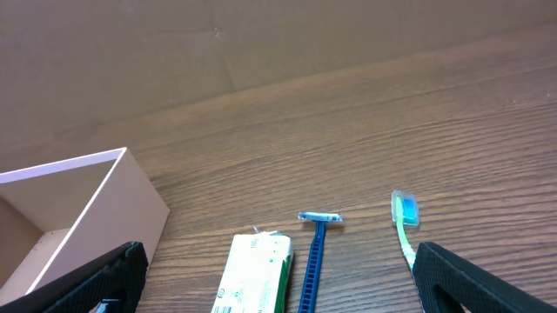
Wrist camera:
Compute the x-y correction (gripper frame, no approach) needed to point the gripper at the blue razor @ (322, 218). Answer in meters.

right by 0.046 / down by 0.105

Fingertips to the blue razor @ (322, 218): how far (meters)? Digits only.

0.197

